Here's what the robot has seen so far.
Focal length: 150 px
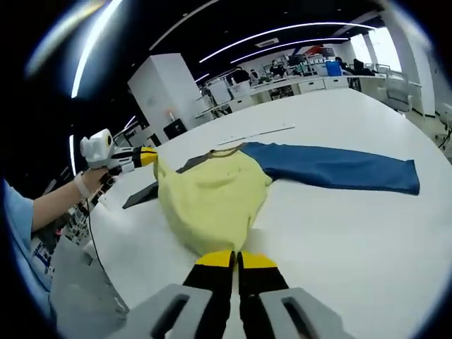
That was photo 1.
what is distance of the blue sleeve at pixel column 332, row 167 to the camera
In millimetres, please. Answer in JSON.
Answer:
{"value_mm": 213}
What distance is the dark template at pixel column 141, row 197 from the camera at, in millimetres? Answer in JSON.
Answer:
{"value_mm": 498}
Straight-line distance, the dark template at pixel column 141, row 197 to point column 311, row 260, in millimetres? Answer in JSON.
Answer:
{"value_mm": 576}
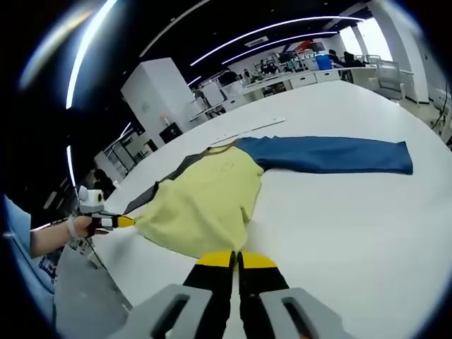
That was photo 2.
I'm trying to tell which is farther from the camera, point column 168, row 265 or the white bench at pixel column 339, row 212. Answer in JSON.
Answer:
{"value": "point column 168, row 265"}
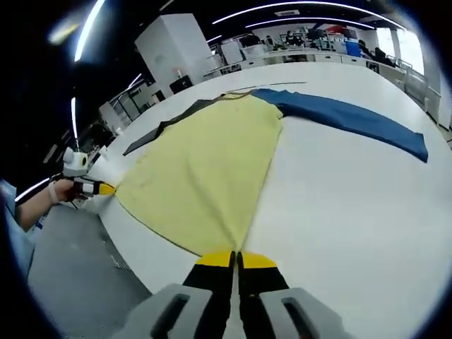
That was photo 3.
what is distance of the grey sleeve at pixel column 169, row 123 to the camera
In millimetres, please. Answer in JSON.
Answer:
{"value_mm": 431}
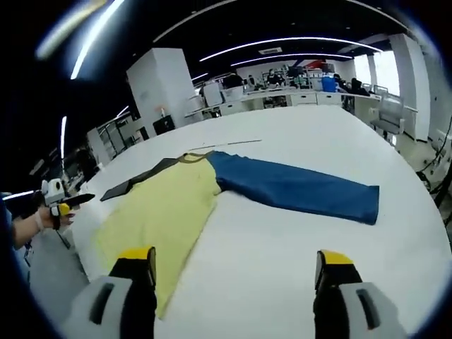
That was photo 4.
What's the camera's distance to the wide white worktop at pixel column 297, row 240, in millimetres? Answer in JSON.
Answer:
{"value_mm": 164}
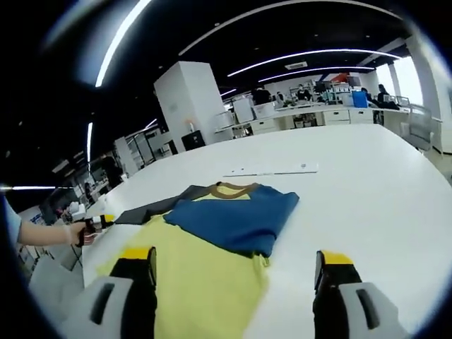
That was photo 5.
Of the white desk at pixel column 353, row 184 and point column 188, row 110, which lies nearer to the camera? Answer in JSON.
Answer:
{"value": "white desk at pixel column 353, row 184"}
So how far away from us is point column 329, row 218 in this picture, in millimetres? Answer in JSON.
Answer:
{"value_mm": 197}
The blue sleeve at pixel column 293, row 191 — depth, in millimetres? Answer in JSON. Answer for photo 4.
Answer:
{"value_mm": 233}
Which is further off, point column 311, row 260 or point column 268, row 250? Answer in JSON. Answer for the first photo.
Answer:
{"value": "point column 268, row 250"}
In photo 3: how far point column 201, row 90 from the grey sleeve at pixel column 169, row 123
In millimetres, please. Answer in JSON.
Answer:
{"value_mm": 474}
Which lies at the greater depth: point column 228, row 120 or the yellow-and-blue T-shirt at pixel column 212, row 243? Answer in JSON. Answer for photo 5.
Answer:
{"value": "point column 228, row 120"}
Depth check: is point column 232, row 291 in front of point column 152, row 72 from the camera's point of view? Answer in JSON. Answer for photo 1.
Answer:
{"value": true}
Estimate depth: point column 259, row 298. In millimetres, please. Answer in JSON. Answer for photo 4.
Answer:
{"value_mm": 117}
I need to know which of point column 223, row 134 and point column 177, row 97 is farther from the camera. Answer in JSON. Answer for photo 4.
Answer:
{"value": "point column 177, row 97"}
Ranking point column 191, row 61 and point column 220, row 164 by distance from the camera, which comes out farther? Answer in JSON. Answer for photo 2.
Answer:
{"value": "point column 191, row 61"}
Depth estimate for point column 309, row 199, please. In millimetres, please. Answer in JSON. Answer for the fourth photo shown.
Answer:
{"value_mm": 210}
